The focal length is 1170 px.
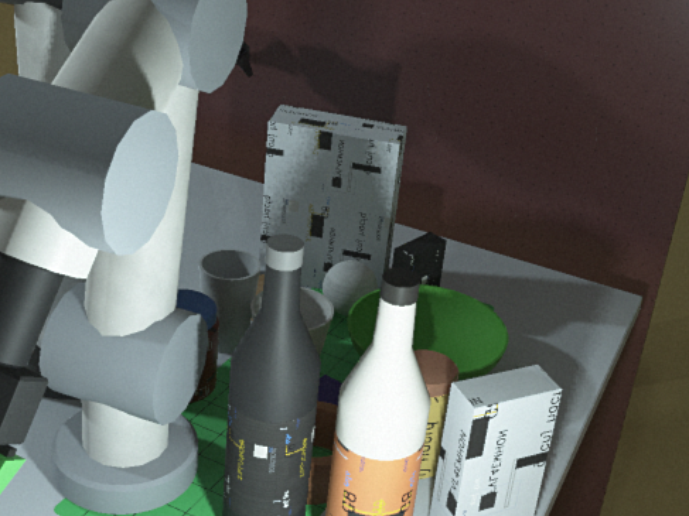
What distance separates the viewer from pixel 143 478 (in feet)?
3.55

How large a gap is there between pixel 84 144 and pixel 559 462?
2.143 feet

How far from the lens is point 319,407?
46.24 inches

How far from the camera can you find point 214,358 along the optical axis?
123.1 centimetres

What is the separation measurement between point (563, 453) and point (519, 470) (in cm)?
17.8

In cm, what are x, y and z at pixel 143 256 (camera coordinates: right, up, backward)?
(-16.9, 0.1, -100.2)

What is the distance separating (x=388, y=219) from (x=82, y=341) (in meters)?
0.47

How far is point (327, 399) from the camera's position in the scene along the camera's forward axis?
4.028 feet

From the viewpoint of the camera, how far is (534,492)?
108.6 cm

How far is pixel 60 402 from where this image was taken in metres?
1.23

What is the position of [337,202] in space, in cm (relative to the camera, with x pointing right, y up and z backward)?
(-0.8, 6.6, -139.6)

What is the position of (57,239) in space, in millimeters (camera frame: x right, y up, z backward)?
(-191, 12, -794)

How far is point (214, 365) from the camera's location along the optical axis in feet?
4.06

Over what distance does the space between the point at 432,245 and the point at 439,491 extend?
39.9cm

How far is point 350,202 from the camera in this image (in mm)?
1393

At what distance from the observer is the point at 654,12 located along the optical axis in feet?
4.72
